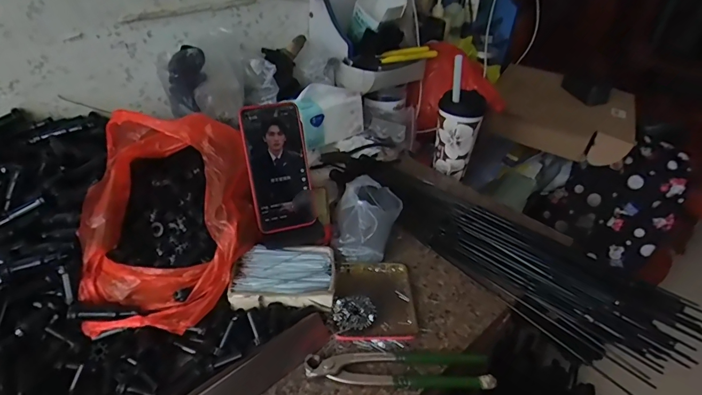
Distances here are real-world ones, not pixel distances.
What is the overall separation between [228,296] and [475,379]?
290 millimetres

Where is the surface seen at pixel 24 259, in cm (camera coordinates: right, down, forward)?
(-37.0, 7.0, 47.1)

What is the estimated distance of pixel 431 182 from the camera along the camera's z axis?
763 mm

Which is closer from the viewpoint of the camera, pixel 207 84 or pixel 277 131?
pixel 277 131

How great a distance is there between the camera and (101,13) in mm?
650

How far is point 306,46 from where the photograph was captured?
0.837m

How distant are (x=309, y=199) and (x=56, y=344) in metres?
0.317

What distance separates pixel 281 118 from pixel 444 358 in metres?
0.349

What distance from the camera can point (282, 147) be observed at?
53.8cm

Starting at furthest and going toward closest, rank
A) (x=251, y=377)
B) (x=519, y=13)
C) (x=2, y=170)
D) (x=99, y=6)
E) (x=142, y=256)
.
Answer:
1. (x=519, y=13)
2. (x=99, y=6)
3. (x=2, y=170)
4. (x=142, y=256)
5. (x=251, y=377)

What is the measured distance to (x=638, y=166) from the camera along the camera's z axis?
117.4 centimetres

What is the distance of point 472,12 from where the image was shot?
116.8 centimetres

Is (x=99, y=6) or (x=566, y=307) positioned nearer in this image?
(x=566, y=307)

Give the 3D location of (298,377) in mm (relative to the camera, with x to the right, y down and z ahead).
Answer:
(-56, 193, 444)

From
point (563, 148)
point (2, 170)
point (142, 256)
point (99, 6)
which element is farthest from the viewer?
point (563, 148)

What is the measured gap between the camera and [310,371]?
435 millimetres

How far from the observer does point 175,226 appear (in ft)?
1.725

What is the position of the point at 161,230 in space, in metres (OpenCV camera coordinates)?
(-0.238, 0.041, 0.522)

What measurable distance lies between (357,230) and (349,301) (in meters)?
0.096

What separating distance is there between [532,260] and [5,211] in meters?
0.694

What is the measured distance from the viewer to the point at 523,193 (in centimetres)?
116.1

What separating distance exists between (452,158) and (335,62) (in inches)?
12.24

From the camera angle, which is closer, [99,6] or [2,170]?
[2,170]
